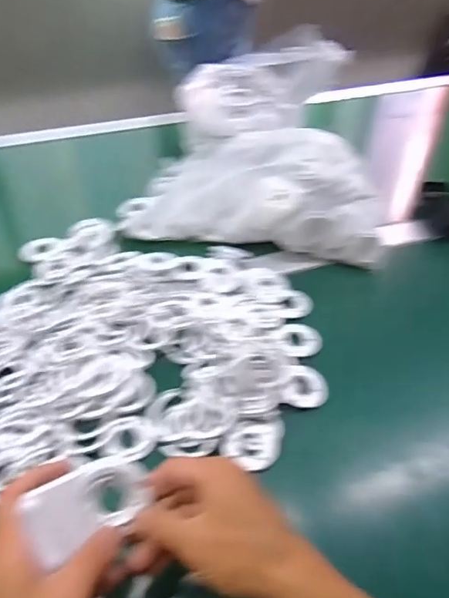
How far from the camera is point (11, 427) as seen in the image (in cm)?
42.7

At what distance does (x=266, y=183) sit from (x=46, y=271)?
29.4 cm

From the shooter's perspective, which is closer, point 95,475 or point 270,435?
point 95,475

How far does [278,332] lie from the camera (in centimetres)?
52.4

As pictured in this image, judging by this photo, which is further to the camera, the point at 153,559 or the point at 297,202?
the point at 297,202

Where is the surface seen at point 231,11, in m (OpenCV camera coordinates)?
(0.019, -0.757, 1.245)

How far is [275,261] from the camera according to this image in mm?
619

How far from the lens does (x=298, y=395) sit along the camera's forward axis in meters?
0.467

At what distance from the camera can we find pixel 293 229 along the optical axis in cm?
59.6

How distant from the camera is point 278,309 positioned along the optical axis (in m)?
0.544

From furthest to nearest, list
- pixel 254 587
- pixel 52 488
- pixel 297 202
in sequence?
pixel 297 202, pixel 52 488, pixel 254 587

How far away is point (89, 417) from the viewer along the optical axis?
1.450 ft

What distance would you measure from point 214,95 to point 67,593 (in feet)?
2.073

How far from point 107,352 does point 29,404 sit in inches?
3.39

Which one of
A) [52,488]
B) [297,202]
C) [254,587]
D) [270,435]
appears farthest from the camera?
[297,202]

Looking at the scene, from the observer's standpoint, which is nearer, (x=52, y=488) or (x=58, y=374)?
(x=52, y=488)

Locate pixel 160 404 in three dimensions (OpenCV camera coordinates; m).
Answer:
(-0.062, 0.101, 0.457)

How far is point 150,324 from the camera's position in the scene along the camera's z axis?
0.512m

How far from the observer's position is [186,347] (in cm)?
50.7

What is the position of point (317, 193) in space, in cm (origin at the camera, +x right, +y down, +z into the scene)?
(11.5, -13.1, 59.1)

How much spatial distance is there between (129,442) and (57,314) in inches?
6.87

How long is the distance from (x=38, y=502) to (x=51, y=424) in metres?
0.123

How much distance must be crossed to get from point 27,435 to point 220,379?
0.182 meters
